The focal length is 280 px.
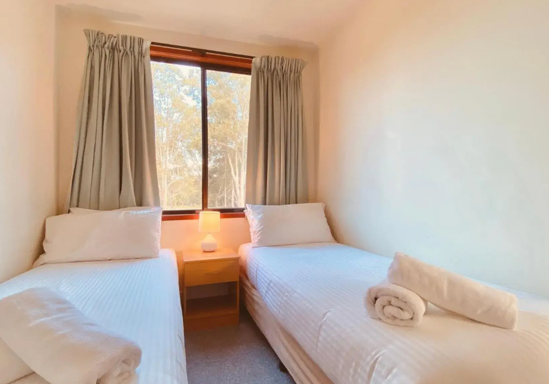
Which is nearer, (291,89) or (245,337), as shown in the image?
(245,337)

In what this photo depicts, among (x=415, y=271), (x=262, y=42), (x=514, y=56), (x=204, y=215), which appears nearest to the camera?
(x=415, y=271)

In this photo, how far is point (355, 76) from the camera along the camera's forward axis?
8.11 feet

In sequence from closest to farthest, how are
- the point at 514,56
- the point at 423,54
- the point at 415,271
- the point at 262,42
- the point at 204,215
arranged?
1. the point at 415,271
2. the point at 514,56
3. the point at 423,54
4. the point at 204,215
5. the point at 262,42

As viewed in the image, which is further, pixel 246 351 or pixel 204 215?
pixel 204 215

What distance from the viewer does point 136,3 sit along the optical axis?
219cm

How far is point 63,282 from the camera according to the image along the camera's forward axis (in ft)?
4.68

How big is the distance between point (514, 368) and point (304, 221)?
1839 millimetres

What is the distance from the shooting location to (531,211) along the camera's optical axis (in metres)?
1.31

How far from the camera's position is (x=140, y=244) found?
2037mm

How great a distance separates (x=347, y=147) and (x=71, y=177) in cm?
238

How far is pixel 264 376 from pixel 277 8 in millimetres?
2707

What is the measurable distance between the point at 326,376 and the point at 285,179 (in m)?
1.92

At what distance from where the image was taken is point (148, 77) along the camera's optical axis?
2409 millimetres

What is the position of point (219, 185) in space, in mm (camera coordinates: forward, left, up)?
(2783, 566, 61)

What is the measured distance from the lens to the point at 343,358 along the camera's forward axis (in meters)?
1.01

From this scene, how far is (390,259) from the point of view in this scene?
1.97 m

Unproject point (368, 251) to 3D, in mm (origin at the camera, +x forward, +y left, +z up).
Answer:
(2275, -763, -493)

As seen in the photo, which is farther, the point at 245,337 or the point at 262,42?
the point at 262,42

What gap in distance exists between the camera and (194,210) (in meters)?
2.67

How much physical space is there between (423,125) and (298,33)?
1602 millimetres

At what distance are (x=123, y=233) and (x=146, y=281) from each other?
700 mm

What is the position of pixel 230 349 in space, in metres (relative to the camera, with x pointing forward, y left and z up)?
(1.86, 0.31, -1.08)
